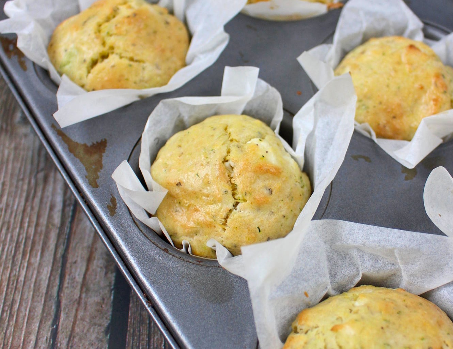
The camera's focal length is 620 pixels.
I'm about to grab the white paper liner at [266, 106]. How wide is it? approx. 0.114 m
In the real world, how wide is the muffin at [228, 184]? approx. 0.066 m
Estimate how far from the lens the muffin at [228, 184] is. approx. 0.261 m
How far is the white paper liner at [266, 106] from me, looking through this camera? approx. 0.302 m
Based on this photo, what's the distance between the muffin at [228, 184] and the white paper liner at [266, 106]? approx. 0.059 m
